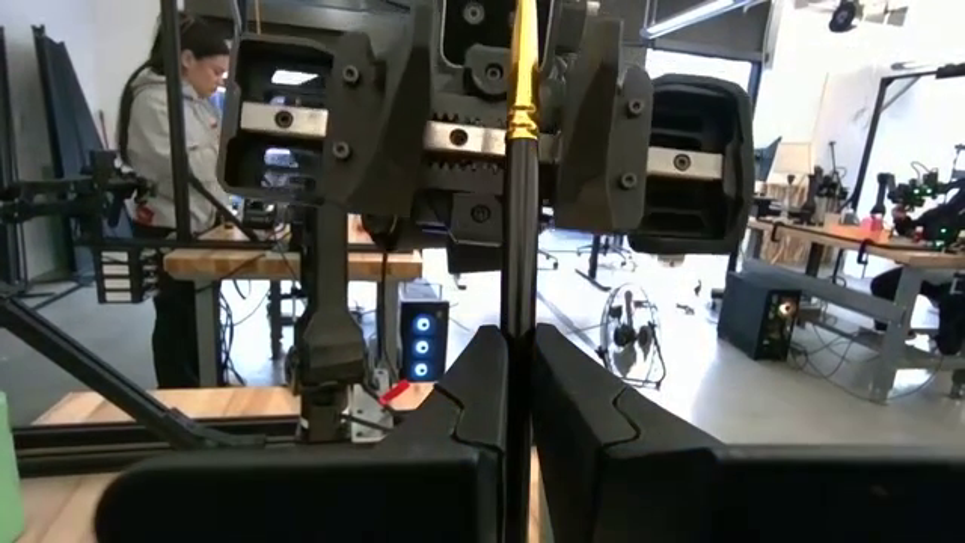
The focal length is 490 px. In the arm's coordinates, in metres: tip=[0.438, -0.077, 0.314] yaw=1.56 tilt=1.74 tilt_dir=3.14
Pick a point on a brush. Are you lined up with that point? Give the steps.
Brush: at (519, 227)
Spot straight below the gripper: (526, 351)
Error right in the image ≈ -0.003 m
Error up in the image ≈ 0.000 m
Image right, in the arm's axes = (cos(yaw), sin(yaw)) = (cos(1.56), sin(1.56)) = (0.011, 1.000)
Image up, in the arm's axes = (-sin(yaw), cos(yaw)) = (-1.000, 0.011)
Move = error right · image right + error up · image up = -0.003 · (0.011, 1.000) + 0.000 · (-1.000, 0.011) = (0.000, -0.003) m
Goal = tip + move = (0.438, -0.077) + (0.000, -0.003) = (0.438, -0.080) m
Distance to move = √(0.000² + (-0.003)²) = 0.003 m
Lined up (within 0.02 m)? 0.003 < 0.02, so yes
